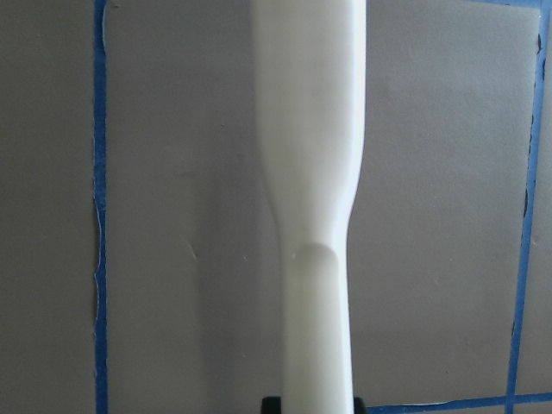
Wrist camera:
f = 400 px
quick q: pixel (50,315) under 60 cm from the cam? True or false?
true
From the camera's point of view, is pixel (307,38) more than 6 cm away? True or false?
true
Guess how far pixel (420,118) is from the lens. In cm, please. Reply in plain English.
Somewhere near 37.1 cm.
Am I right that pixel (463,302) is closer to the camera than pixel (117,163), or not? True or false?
false
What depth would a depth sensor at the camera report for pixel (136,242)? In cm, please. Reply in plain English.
34.3 cm or so.
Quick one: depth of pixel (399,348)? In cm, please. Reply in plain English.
It's 39.2 cm away.
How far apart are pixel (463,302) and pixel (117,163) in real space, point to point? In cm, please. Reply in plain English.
35.1 cm or so.
